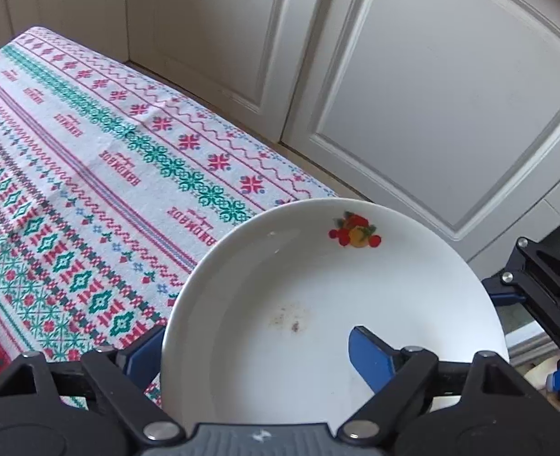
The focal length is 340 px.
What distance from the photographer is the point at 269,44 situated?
693mm

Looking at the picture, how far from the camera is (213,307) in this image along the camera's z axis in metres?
0.144

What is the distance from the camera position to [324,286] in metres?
0.175

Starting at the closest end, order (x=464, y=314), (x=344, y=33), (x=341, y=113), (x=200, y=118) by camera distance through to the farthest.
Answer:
(x=464, y=314), (x=200, y=118), (x=344, y=33), (x=341, y=113)

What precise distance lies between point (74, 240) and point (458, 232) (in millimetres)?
799

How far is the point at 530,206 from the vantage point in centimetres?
57.6

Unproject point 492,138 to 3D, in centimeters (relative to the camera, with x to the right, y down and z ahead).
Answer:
(41.6, -18.0, 55.5)

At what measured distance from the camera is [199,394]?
12.6cm

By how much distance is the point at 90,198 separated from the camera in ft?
0.627

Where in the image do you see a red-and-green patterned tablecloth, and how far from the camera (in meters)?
[74, 180], 0.194 meters

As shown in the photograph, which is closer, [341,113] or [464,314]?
[464,314]

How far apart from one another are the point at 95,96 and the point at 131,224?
0.138m

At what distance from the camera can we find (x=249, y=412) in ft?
0.436

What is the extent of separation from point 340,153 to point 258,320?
0.716 m

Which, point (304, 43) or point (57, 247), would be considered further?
point (304, 43)

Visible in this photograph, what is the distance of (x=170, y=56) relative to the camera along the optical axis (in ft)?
2.943

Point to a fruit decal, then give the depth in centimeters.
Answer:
(356, 233), 18.2 centimeters

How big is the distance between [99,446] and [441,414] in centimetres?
7.1

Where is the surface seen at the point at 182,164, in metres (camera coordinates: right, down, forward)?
(-0.065, -0.043, 0.218)
